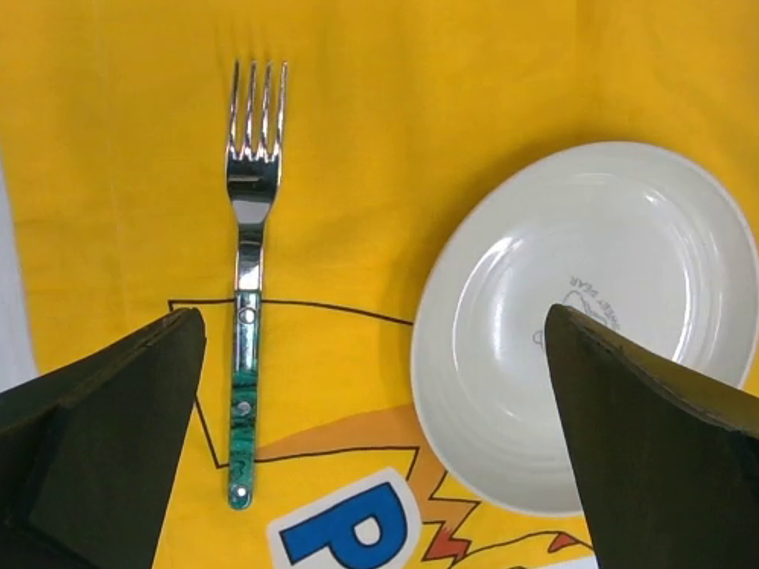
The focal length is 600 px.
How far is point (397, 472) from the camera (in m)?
0.317
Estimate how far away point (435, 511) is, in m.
0.330
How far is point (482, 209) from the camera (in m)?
0.277
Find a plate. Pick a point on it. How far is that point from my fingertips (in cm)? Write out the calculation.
Where the fingertips would meet: pixel (372, 321), depth: about 14.9 cm
Plate: pixel (622, 232), depth: about 31.1 cm
Forward = object depth - fingertip depth = 31.1 - 14.9 = 16.2 cm
Right of the fingertips: about 13.3 cm
Down from the fingertips: about -2.6 cm
Total distance = sqrt(forward^2 + right^2 + down^2) = sqrt(16.2^2 + 13.3^2 + (-2.6)^2) = 21.1 cm
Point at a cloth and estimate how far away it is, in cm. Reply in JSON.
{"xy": [470, 29], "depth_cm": 27.2}
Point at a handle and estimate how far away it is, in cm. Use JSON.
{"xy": [247, 318], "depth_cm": 27.4}
